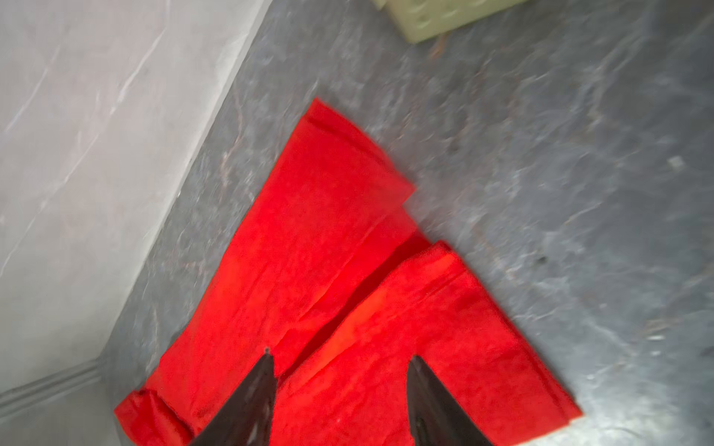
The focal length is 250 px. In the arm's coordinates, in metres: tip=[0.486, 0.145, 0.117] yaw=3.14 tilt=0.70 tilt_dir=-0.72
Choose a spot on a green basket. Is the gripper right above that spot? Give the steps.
Green basket: at (425, 19)
Where the gripper would land: (414, 294)
Offset right in the image ≈ 0.012 m
Offset up in the image ≈ 0.160 m
Image right, in the arm's axes = (cos(yaw), sin(yaw)) = (cos(3.14), sin(3.14)) = (-1.000, 0.002)
Image up, in the arm's axes = (-sin(yaw), cos(yaw)) = (-0.002, -1.000)
Move = offset right × image right + offset up × image up = 0.012 × (-1.000, 0.002) + 0.160 × (-0.002, -1.000) = (-0.012, -0.160) m
Goal = tip + move = (0.486, 0.145) + (-0.012, -0.160) = (0.474, -0.015) m
Distance to move = √((-0.012)² + (-0.160)²) = 0.160 m
Lined up (within 0.02 m)? 0.160 ≥ 0.02, so no
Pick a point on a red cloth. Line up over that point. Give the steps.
Red cloth: at (333, 287)
Where the gripper would land: (414, 294)
Offset right in the image ≈ -0.072 m
Offset up in the image ≈ -0.006 m (measured in the arm's xy plane; from this camera angle, the point appears above the landing spot)
Image right, in the arm's axes = (cos(yaw), sin(yaw)) = (cos(3.14), sin(3.14)) = (-1.000, 0.002)
Image up, in the arm's axes = (-sin(yaw), cos(yaw)) = (-0.002, -1.000)
Move = offset right × image right + offset up × image up = -0.072 × (-1.000, 0.002) + (-0.006) × (-0.002, -1.000) = (0.072, 0.006) m
Goal = tip + move = (0.486, 0.145) + (0.072, 0.006) = (0.558, 0.151) m
Distance to move = √(0.072² + 0.006²) = 0.072 m
Lined up already (within 0.02 m)? 0.072 ≥ 0.02, so no
